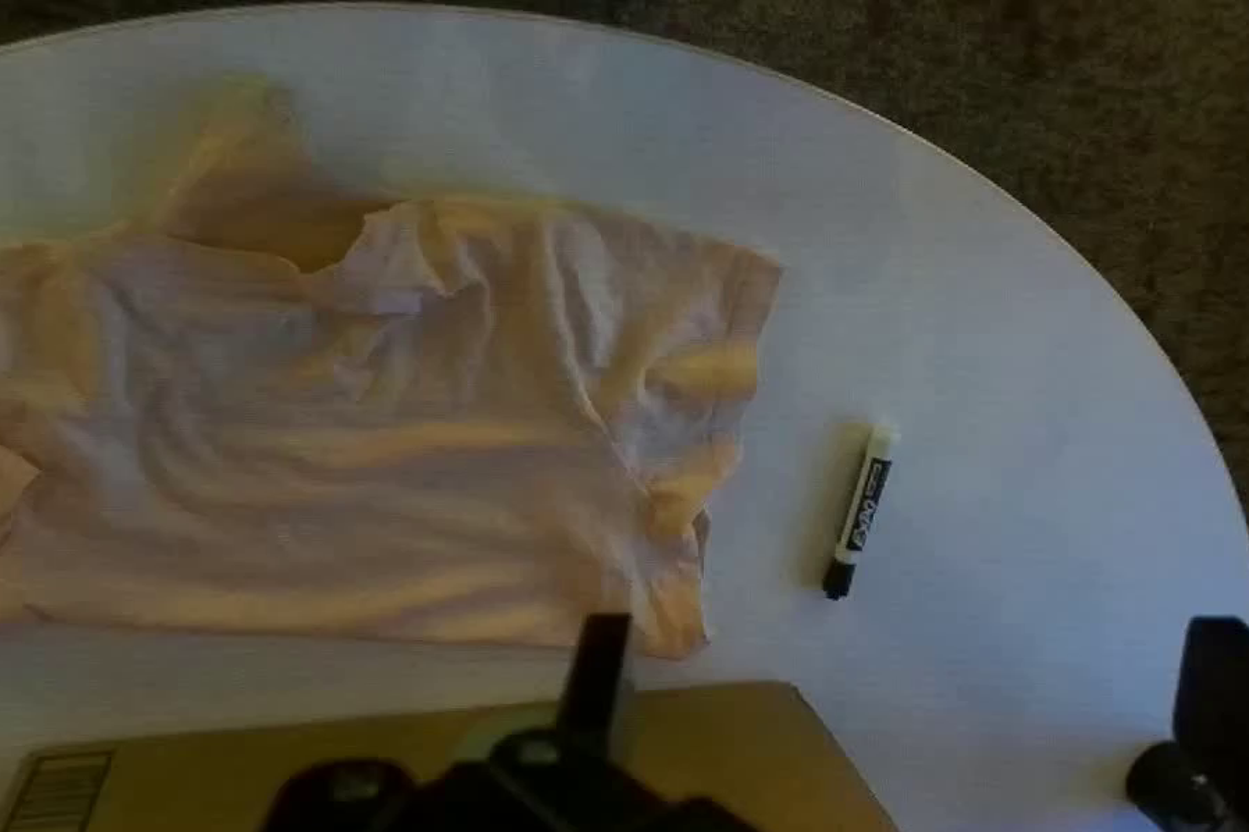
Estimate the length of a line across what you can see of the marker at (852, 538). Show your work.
Physical size ≈ 12.2 cm
Edges: (832, 599), (889, 427)
Apparent size = √((889 − 832)² + (599 − 427)²) = 181 px
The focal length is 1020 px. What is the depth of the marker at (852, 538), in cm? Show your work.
Distance = focal length × physical size / apparent size = 1020 × 12.2 / 181 = 68.8 cm
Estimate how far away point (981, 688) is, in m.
0.765
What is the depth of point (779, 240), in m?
0.590
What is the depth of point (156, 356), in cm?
51.8
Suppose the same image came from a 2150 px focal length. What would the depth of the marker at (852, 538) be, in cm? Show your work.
Distance = focal length × physical size / apparent size = 2150 × 12.2 / 181 = 144.9 cm
